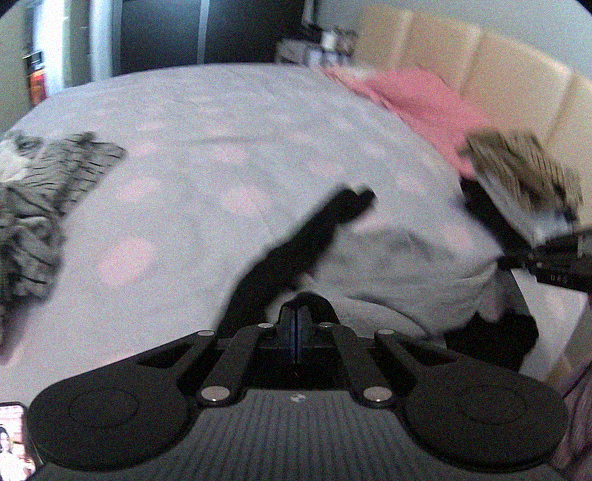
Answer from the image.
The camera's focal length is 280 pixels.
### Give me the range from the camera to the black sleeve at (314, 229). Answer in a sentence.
It's about 32.7 centimetres away.

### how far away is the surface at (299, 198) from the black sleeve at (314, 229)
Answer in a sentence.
That's roughly 10.3 centimetres.

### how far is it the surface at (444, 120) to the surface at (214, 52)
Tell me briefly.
About 201.4 centimetres, straight-line.

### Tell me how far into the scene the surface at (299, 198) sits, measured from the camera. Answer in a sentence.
I'd say 41.3 centimetres.

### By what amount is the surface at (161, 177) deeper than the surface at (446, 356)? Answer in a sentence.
The surface at (161, 177) is 32.6 centimetres farther back.

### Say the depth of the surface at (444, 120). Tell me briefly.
Roughly 77.1 centimetres from the viewpoint.

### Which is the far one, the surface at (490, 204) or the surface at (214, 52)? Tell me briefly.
Looks like the surface at (214, 52).

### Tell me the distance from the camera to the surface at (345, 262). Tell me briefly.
Estimated at 32.0 centimetres.

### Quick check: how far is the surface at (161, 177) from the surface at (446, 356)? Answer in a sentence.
That's roughly 44.5 centimetres.

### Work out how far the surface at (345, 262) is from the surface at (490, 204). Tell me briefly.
Roughly 36.5 centimetres in a straight line.

